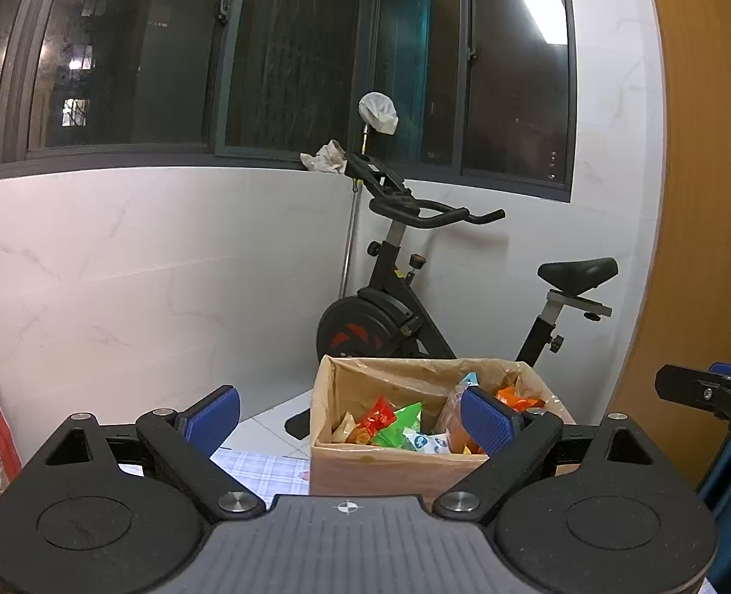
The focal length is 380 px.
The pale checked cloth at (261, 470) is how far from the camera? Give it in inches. 22.0 inches.
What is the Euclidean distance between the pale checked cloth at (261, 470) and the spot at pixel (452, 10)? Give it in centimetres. 203.7 centimetres.
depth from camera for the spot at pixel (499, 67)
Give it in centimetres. 137.3 centimetres.
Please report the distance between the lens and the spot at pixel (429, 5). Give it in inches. 59.4 inches.
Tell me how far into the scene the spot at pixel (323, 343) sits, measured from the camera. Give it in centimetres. 168.1 centimetres.
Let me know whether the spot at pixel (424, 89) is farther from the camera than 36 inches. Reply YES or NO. YES.
